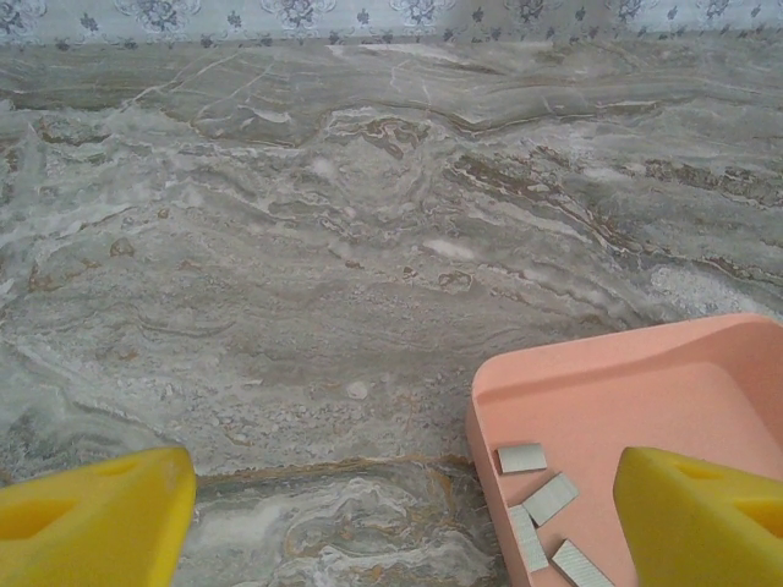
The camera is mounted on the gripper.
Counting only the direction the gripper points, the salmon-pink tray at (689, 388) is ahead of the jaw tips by 15 cm.
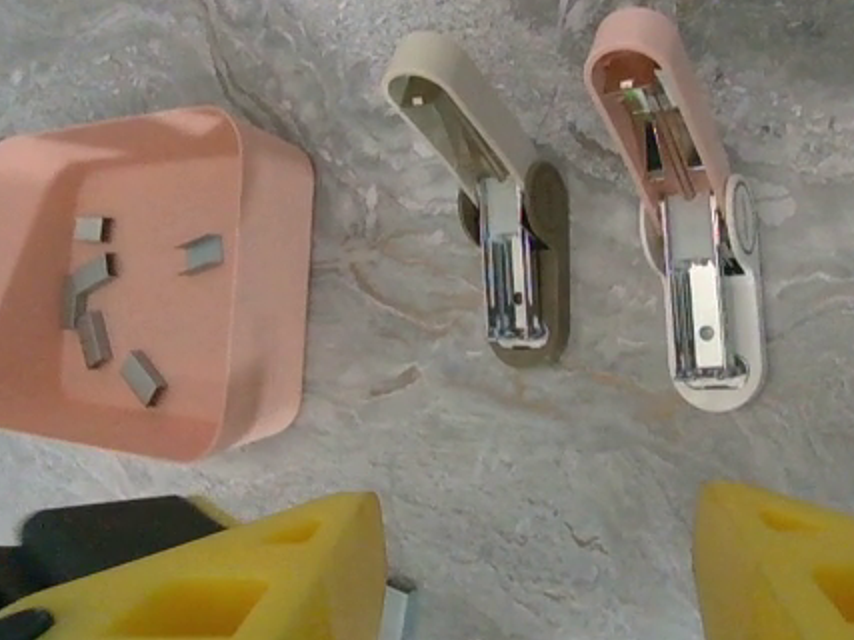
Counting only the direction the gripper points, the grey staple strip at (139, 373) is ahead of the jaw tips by 22 cm.
